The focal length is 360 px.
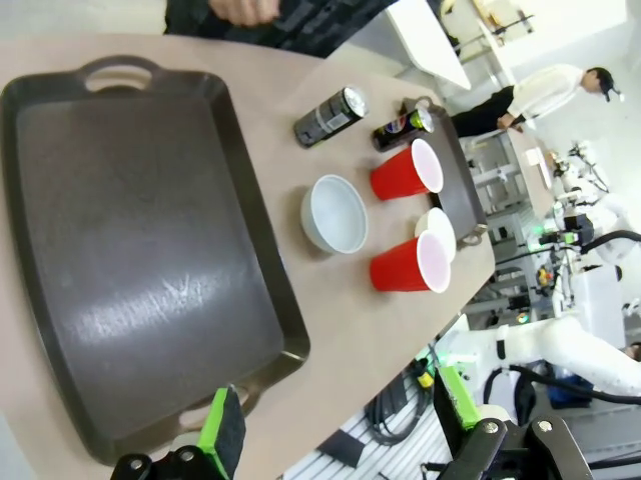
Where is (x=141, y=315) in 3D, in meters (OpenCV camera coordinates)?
(-0.177, 0.070, 0.344)

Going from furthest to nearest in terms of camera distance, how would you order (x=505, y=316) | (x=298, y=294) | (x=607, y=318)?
(x=505, y=316) > (x=607, y=318) > (x=298, y=294)

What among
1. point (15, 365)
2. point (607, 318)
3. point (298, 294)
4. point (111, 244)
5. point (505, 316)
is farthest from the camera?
point (505, 316)

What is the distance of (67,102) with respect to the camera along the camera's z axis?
0.312m

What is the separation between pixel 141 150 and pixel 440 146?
2.542 ft

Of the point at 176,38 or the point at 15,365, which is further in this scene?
the point at 176,38

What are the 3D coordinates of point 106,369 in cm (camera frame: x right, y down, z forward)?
(-20.1, 11.9, 30.3)

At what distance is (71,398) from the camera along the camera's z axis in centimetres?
26.6

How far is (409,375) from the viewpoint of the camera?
89.5cm

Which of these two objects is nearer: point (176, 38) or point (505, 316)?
point (176, 38)

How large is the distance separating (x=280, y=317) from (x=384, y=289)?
0.684 feet

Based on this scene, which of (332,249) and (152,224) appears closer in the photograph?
(152,224)

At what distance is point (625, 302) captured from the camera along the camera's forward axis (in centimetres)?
234.2

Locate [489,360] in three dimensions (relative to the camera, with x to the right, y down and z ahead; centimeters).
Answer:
(53.8, 34.3, 98.1)

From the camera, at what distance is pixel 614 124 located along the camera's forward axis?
3.119 m

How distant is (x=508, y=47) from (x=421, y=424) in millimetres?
5442

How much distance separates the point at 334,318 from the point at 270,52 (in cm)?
45.7

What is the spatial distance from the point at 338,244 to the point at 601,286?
11.019 feet

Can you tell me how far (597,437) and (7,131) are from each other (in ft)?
13.477

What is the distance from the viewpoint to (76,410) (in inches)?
10.50

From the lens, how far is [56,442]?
0.243 meters

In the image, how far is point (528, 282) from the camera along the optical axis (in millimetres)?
2968

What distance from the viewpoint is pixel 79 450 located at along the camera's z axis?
0.848 ft
